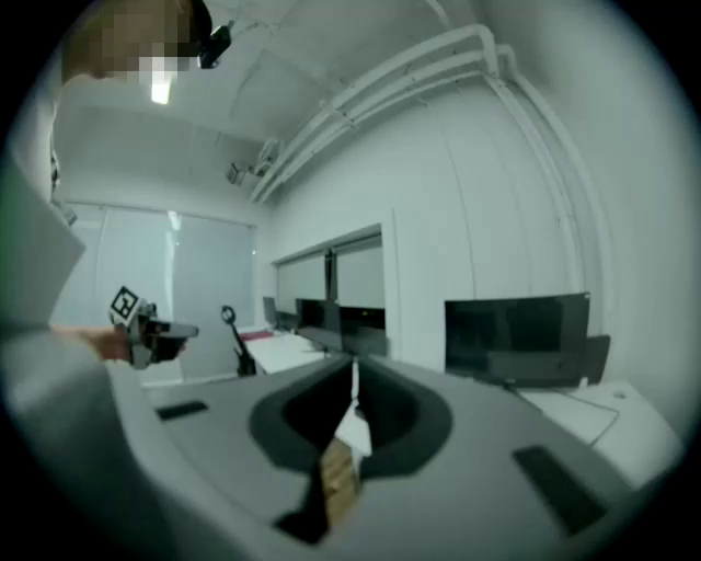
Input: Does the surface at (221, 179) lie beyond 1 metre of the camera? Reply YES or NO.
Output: YES
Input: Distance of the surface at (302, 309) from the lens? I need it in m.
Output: 1.38 metres from the camera.
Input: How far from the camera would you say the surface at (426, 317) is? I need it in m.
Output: I'd say 0.96 metres.
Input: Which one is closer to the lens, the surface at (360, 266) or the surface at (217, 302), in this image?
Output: The closer one is the surface at (360, 266).
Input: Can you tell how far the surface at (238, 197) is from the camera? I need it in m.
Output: 2.29 metres.
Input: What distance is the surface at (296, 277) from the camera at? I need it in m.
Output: I'd estimate 2.27 metres.
